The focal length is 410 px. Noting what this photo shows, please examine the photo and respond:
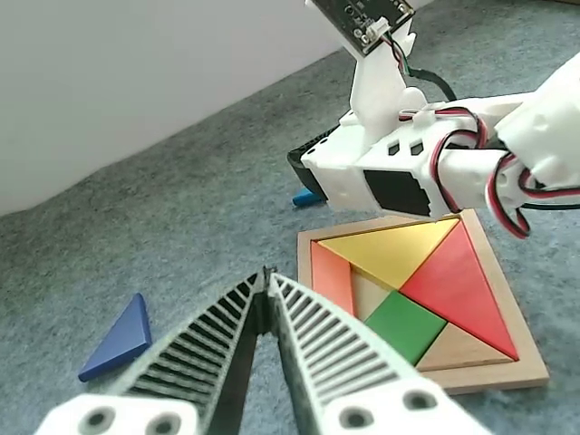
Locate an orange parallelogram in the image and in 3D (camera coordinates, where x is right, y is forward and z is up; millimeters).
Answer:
(331,276), at (27, 263, -39)

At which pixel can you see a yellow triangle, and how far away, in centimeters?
(399, 254), 26.1 centimeters

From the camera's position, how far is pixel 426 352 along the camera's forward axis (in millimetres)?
215

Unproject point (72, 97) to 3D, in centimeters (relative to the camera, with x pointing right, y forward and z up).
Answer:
(-21.5, 40.7, 11.8)

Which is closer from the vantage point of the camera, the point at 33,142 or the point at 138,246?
the point at 138,246

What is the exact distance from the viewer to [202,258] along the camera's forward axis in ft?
1.044

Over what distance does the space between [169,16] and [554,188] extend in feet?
1.272

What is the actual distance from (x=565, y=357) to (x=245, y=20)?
417 millimetres

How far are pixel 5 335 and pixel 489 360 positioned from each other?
33.7cm

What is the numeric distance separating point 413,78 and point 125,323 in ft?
1.159

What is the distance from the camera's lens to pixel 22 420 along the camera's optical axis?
10.18 inches

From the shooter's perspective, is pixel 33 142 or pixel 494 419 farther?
pixel 33 142

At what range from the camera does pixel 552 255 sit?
24.4 centimetres

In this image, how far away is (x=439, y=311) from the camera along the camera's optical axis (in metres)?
0.227

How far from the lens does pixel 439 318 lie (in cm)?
22.4

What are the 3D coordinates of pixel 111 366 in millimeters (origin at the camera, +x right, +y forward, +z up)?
(-114, 264, -96)

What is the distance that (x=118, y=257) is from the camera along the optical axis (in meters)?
0.345

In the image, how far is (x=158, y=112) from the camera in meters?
0.454

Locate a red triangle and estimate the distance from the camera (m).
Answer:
[463, 290], 0.232 m

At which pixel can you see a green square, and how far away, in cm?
[405, 324], 22.7 cm

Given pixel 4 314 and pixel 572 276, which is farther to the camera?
pixel 4 314
